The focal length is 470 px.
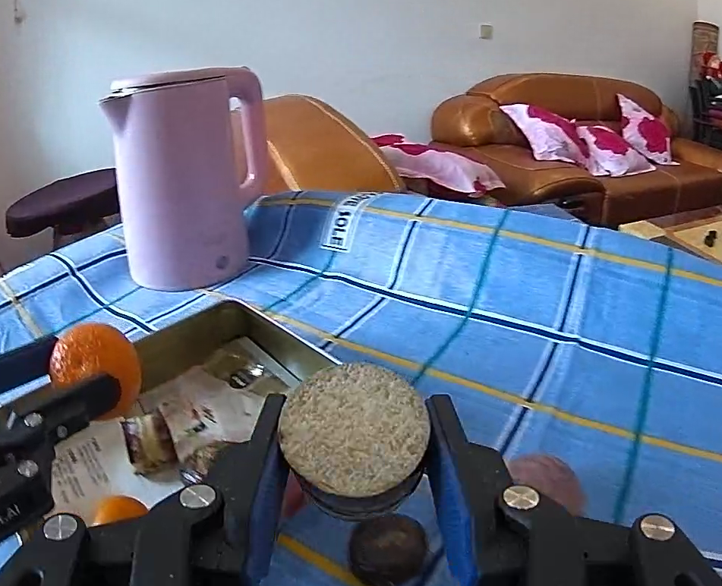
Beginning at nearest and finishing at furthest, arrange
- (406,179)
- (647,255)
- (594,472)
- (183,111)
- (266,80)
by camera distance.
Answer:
(594,472) → (647,255) → (183,111) → (406,179) → (266,80)

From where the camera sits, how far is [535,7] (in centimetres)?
238.9

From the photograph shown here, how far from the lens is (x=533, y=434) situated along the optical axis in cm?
26.3

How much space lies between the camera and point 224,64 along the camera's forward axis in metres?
1.974

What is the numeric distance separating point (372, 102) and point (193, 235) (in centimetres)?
213.5

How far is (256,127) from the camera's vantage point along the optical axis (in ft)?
1.664

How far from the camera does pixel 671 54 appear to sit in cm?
290.4

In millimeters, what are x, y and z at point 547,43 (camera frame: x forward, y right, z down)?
(2521, 1204, -1598)

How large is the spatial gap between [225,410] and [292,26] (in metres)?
2.218

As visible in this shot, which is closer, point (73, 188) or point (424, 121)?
point (73, 188)

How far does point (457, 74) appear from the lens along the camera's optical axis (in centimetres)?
242.8

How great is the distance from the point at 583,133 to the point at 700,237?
1.133m

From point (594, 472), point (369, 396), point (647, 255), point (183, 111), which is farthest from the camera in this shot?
point (183, 111)

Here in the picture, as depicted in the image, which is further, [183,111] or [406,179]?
[406,179]

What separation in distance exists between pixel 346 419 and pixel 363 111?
2.442m

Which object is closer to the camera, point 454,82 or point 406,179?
point 406,179

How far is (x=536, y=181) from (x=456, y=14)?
1.212m

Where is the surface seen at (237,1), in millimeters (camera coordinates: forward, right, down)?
(1857, -587, -1389)

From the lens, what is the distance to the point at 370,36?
216.7cm

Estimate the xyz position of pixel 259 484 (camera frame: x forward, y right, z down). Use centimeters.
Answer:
(7.9, -1.9, 3.5)

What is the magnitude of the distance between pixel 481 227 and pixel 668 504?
27.8cm

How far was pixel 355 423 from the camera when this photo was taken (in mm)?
99

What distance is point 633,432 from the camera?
9.90 inches
